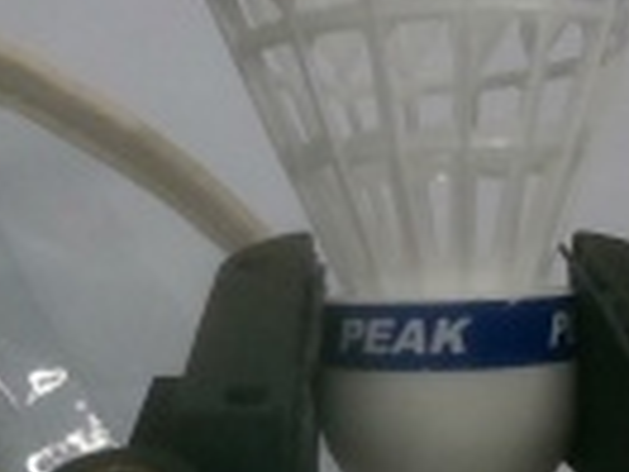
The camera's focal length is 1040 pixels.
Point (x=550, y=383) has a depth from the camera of 0.091 metres.
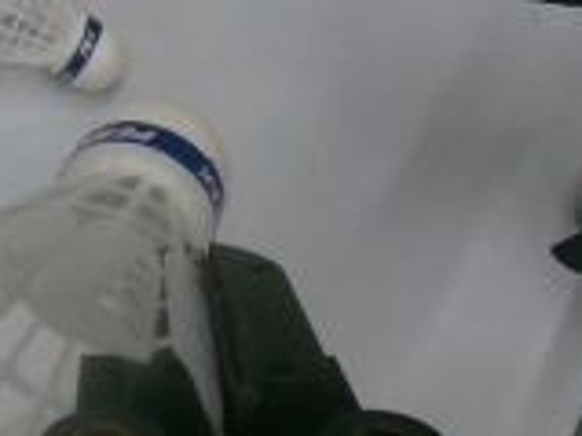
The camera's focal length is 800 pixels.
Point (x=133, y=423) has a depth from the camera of 0.073 metres.
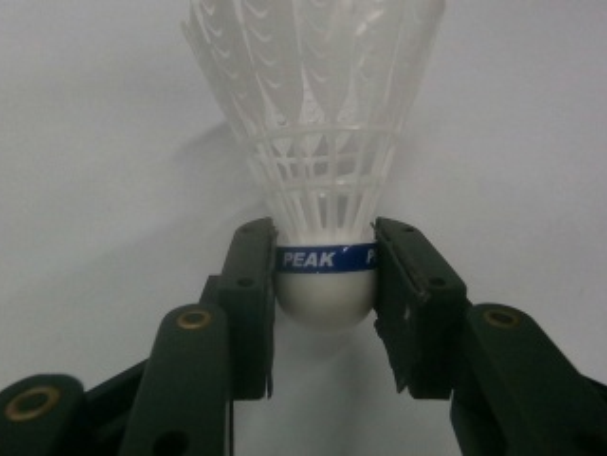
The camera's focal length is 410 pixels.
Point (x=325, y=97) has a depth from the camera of 0.078 metres.
